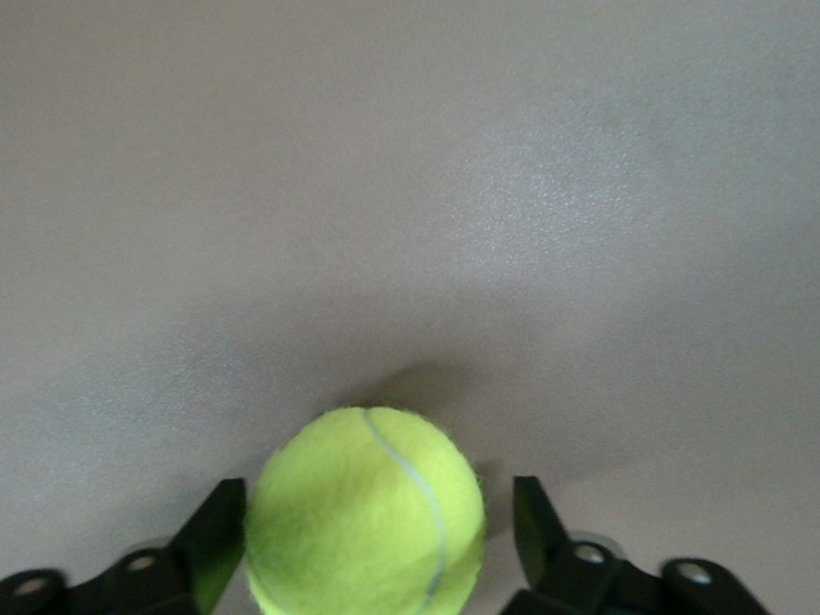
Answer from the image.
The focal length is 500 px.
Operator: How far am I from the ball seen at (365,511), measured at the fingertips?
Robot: 4.5 cm
